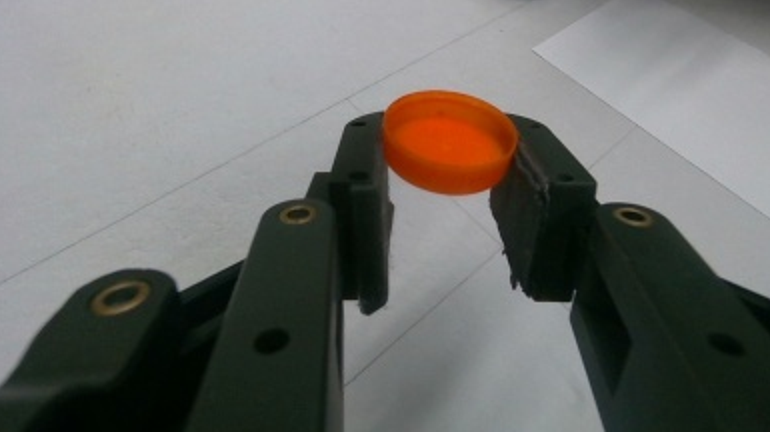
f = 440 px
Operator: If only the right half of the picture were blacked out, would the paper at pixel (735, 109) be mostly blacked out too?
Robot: yes
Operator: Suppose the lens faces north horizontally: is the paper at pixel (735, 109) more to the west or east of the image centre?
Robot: east
